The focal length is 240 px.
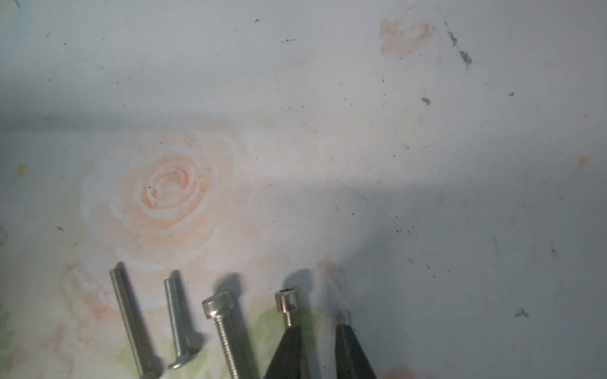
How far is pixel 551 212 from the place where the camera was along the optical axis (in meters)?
0.11

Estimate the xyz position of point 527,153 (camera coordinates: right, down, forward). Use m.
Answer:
(0.115, -0.017, 0.121)

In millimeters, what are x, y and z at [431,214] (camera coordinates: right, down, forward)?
(64, 12, 119)

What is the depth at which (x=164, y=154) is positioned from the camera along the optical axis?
13.9cm

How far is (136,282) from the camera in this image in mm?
127

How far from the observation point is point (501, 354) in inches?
4.12

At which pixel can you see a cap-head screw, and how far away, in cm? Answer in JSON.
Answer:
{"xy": [287, 307], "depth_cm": 11.0}

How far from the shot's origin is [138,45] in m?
0.15

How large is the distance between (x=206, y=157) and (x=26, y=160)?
4.21 inches

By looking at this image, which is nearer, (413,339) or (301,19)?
(413,339)

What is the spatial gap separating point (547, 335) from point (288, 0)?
0.696ft

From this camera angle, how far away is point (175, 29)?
0.15 m

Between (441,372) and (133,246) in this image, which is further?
(133,246)

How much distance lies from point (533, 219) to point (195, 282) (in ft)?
0.56

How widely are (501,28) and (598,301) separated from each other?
0.454 ft

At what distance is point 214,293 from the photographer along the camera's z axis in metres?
0.12

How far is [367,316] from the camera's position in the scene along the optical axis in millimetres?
113
